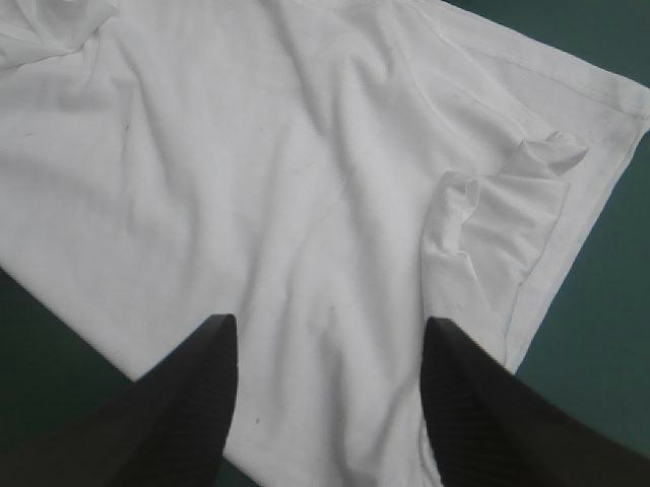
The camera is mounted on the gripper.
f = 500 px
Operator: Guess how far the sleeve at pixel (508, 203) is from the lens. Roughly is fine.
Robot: ~13 in
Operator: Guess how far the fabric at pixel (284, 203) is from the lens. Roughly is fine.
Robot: ~13 in
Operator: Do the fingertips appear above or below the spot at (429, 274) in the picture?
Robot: below
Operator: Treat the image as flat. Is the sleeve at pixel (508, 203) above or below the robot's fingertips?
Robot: above
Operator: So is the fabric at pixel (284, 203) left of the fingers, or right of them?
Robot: left
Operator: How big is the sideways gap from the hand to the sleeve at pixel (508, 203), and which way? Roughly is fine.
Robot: right: 5 in
